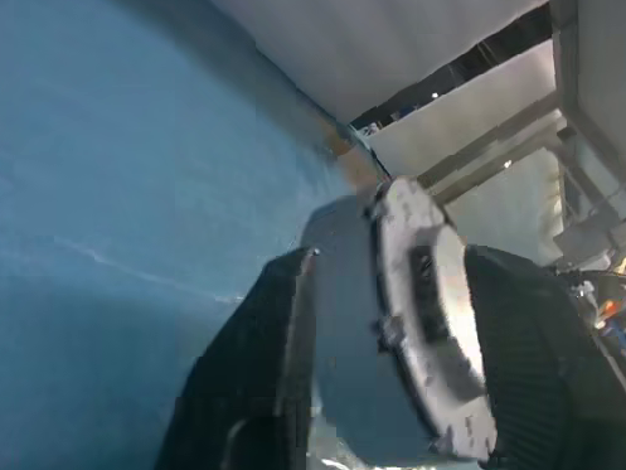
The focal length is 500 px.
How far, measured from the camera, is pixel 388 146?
3.274 feet

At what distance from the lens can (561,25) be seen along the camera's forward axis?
64.9cm

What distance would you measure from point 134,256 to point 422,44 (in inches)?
24.84

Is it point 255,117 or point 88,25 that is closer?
point 88,25

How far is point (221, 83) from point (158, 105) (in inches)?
6.02

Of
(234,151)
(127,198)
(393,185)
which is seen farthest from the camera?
(234,151)

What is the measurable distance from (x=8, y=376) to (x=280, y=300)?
11.2 centimetres

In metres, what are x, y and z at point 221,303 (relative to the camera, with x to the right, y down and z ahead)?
(-0.048, 0.036, 0.265)

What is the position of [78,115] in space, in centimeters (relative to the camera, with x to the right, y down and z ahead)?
(-11.8, -6.0, 25.2)

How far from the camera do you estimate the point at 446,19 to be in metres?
0.692

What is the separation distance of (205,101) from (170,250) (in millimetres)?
199

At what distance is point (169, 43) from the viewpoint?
409 millimetres

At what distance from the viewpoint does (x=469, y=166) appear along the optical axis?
1033 millimetres

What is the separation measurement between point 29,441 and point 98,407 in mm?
26

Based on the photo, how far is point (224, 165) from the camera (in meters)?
0.373

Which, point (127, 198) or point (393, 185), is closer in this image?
point (393, 185)

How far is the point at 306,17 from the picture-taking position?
24.28 inches

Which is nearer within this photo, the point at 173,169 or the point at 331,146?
the point at 173,169

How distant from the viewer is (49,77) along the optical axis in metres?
0.249

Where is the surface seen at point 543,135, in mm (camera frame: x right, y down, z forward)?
(472, -203, 982)

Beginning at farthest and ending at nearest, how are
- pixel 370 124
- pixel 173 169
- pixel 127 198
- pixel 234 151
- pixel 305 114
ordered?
pixel 370 124 → pixel 305 114 → pixel 234 151 → pixel 173 169 → pixel 127 198

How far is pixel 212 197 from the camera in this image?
0.325m

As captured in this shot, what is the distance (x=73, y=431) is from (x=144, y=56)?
0.280 m
